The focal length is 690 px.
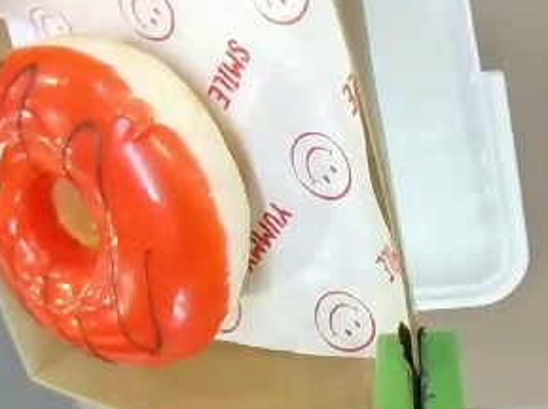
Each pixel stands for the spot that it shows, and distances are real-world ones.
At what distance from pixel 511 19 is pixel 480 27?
0.074ft

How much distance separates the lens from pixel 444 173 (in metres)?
0.493

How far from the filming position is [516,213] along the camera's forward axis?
49.6cm

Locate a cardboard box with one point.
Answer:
(192,400)

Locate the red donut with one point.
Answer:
(103, 207)

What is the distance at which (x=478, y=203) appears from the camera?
1.631ft

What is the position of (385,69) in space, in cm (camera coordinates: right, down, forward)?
(7.8, -9.6, 47.5)

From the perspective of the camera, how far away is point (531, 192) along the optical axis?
49.0cm

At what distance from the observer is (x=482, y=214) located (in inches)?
19.68

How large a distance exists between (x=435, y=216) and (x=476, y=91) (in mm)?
99

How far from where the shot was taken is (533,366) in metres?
0.537

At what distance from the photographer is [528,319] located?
1.720 feet

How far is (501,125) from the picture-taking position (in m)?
0.475

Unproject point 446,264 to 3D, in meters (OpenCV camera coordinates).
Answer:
(0.132, 0.047, 0.517)
